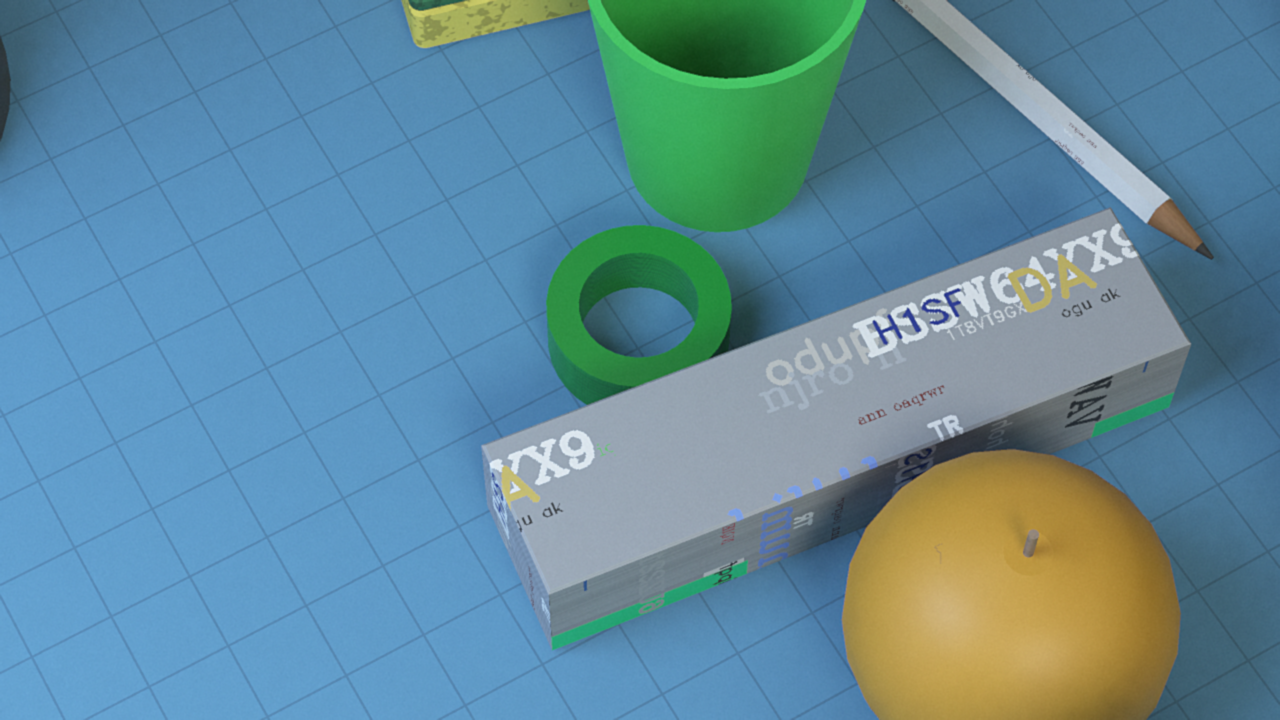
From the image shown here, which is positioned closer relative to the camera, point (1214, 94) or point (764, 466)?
point (764, 466)

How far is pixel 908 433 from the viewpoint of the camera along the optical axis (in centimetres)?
74.6

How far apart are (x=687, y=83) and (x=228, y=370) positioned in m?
0.155

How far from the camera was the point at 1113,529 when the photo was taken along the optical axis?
2.286ft

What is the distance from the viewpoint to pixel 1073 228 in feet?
2.540

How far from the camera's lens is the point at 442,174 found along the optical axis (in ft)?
2.707

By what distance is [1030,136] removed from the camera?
832 mm

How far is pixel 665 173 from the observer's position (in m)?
0.790

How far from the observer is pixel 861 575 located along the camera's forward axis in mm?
709

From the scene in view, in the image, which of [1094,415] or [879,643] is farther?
[1094,415]

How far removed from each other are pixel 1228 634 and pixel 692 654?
0.138 meters

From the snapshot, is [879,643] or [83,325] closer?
[879,643]

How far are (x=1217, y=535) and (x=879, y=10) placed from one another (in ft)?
0.611

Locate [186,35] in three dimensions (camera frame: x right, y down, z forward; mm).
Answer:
(-130, -93, 847)

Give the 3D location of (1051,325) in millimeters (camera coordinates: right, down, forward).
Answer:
(106, -9, 760)

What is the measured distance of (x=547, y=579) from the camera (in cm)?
72.6

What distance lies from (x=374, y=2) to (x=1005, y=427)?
0.231 m
